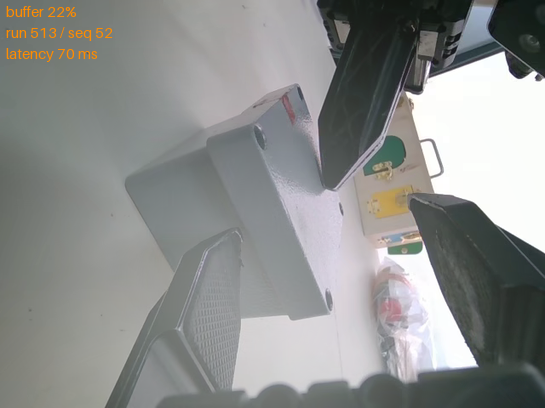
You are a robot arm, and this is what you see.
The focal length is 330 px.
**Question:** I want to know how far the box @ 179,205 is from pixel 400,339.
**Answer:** 43.3 cm

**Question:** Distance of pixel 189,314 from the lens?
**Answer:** 6.5 cm

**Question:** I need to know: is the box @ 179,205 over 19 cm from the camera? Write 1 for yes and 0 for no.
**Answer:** 0

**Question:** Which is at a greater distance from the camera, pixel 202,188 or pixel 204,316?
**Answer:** pixel 202,188

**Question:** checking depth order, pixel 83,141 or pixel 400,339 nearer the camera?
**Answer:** pixel 83,141

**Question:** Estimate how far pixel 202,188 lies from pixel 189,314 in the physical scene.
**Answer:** 5.1 cm

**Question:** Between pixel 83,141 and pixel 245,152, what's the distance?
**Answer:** 5.3 cm

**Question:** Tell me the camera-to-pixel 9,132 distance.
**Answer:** 8.6 cm

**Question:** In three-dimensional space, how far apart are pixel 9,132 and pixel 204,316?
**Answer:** 7.1 cm

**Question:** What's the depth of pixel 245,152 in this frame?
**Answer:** 9.8 cm

